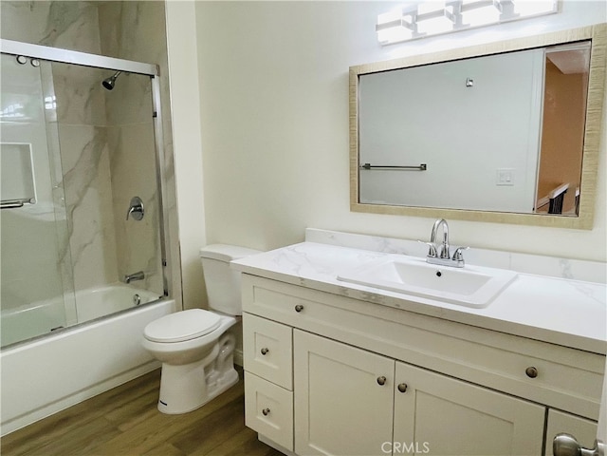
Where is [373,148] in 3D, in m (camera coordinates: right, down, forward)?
(0.32, -0.37, 1.97)

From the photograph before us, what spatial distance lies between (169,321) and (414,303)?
1456mm

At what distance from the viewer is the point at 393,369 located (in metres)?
1.42

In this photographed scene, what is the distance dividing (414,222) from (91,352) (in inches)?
73.3

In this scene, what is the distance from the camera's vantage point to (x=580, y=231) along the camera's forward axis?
4.93 feet

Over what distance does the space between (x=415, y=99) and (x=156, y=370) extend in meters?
2.18

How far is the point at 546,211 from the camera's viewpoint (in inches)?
61.3

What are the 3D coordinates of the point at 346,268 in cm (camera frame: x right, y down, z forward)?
(17, 16, 171)

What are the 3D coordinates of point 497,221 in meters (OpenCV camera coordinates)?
(0.76, -0.02, 1.66)

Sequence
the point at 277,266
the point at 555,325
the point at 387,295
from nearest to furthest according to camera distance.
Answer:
the point at 555,325 < the point at 387,295 < the point at 277,266

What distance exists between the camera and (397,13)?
1.75m

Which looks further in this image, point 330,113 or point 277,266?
point 330,113

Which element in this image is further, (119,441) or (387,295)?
(119,441)

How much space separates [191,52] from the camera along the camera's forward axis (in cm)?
262

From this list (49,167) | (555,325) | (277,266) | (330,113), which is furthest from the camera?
(49,167)

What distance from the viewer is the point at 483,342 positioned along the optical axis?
4.01 feet

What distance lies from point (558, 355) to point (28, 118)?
10.0 feet

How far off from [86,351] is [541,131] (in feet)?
7.91

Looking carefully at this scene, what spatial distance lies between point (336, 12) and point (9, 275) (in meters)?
2.48

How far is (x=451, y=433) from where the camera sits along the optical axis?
132 centimetres

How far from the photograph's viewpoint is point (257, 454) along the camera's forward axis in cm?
191

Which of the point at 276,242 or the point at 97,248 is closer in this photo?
the point at 276,242

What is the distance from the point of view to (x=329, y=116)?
6.86ft
